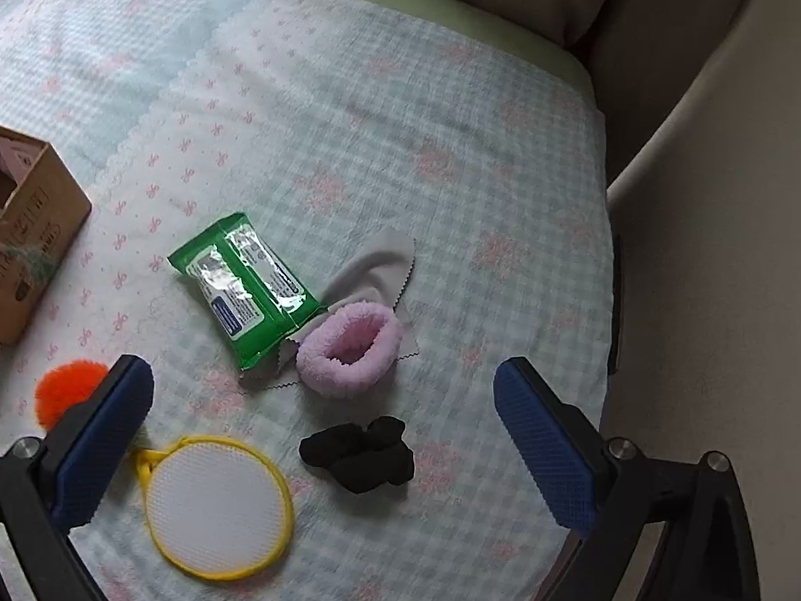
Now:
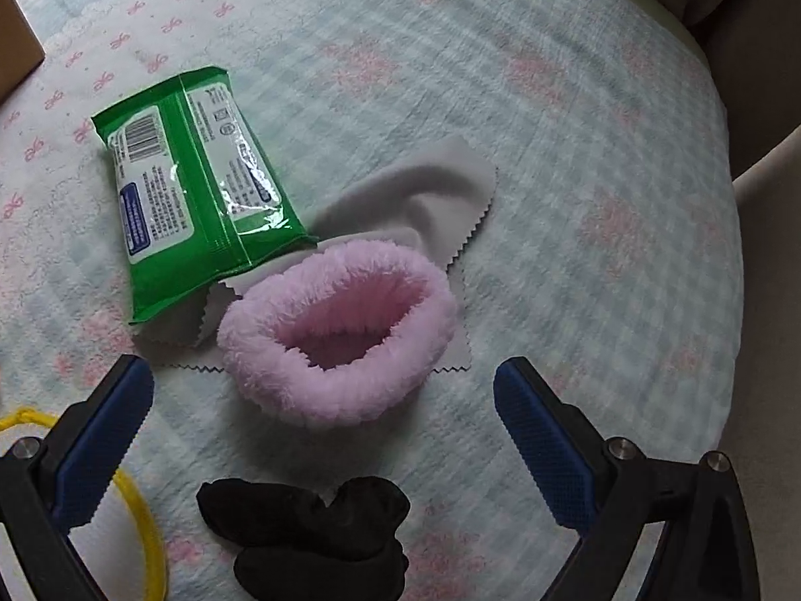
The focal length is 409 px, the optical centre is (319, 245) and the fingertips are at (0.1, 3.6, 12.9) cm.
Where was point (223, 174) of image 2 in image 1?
[268, 282]
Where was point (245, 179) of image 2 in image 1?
[281, 283]
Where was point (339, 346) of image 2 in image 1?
[349, 355]
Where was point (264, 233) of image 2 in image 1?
[300, 309]
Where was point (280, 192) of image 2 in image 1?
[301, 285]
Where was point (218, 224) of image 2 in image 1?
[276, 309]
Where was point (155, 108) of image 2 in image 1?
[213, 247]
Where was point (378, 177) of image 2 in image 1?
[349, 265]
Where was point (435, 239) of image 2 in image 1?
[386, 291]
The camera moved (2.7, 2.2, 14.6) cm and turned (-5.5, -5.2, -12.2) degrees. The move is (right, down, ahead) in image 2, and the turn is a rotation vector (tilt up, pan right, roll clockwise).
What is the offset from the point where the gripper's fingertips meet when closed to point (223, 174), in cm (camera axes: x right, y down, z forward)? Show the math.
Same point in image 1: (268, 282)
Lens distortion: small
Corrected for the turn = (268, 282) rotated by (5.5, 5.2, 12.2) degrees = (303, 235)
Shift in x = 303 - 223 = 80 px
Pixels from centre = 303 - 319 = -16 px
Depth = (focal length · move right - pixels from centre · move ahead) / shift = (409 · 2.7 - (-16) · 14.6) / 80 = (1104.3 - (-233.6)) / 80 = 1337.9 / 80 = 16.7 cm
Right of the camera ≈ -4.0 cm
Down from the camera ≈ -3.0 cm
From the fingertips = (right, down, depth) - fingertips = (-4.0, -3.0, 16.7) - (0.1, 3.6, 12.9) = (-4.1, -6.6, 3.8) cm
Is that point where the fingertips would close? no
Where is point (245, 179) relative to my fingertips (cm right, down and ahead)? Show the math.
Same point in image 1: (281, 283)
Lens distortion: small
Corrected for the turn = (281, 283) rotated by (5.5, 5.2, 12.2) degrees = (315, 239)
Shift in x = 315 - 245 = 70 px
Pixels from centre = 315 - 319 = -4 px
Depth = (focal length · move right - pixels from centre · move ahead) / shift = (409 · 2.7 - (-4) · 14.6) / 70 = (1104.3 - (-58.4)) / 70 = 1162.7 / 70 = 16.6 cm
Right of the camera = (x - centre x) · depth / focal length = (245 - 319) · 16.6 / 409 = -3.0 cm
Down from the camera = (y - centre y) · depth / focal length = (179 - 245) · 16.6 / 409 = -2.7 cm
From the fingertips = (right, down, depth) - fingertips = (-3.0, -2.7, 16.6) - (0.1, 3.6, 12.9) = (-3.1, -6.3, 3.7) cm
Is that point where the fingertips would close? no
